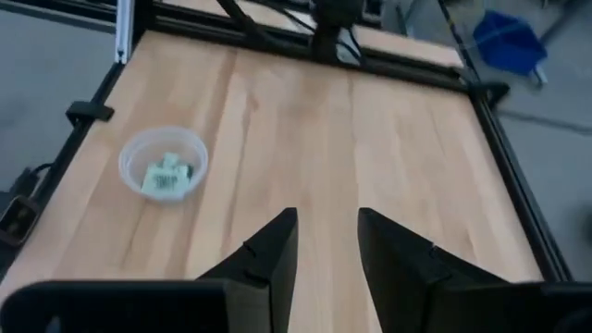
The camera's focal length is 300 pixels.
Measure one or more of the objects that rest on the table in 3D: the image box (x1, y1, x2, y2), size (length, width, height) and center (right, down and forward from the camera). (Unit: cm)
1. clear plastic bowl: [118, 127, 208, 202], [12.6, 9.8, 3.6], [-19.0, -0.9, 42.1] cm

